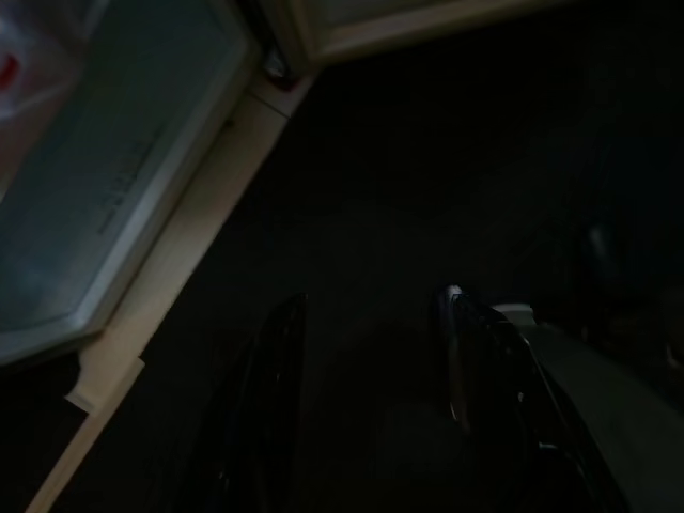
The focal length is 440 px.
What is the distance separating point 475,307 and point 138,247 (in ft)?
1.87

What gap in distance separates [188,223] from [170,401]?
10.46 inches

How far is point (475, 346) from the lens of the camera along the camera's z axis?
0.310ft

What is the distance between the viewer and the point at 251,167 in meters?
0.63

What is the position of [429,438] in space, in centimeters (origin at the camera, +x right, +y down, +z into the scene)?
(12.2, 26.9, 62.5)

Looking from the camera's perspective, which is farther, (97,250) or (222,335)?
(222,335)

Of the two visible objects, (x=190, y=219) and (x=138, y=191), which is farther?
(x=190, y=219)

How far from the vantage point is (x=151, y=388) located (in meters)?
0.64

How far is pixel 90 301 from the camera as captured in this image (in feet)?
1.85

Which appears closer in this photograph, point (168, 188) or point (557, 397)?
point (557, 397)

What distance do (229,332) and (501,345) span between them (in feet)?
1.97

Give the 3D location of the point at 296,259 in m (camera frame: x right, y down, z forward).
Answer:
(-0.071, 0.007, 0.633)

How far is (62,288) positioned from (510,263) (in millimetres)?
585

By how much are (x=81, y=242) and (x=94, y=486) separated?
1.318 feet

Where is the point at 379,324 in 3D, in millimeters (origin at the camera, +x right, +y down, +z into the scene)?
(50, 102, 627)

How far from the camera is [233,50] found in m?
0.53

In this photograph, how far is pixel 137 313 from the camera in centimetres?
63.4

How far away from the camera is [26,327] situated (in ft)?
1.62

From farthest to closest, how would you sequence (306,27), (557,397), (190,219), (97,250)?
(190,219), (97,250), (306,27), (557,397)

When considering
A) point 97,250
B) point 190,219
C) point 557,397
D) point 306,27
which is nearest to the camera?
point 557,397

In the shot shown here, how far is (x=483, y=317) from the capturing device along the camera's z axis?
0.09 metres

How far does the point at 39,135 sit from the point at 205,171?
0.31m

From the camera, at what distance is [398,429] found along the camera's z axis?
627mm
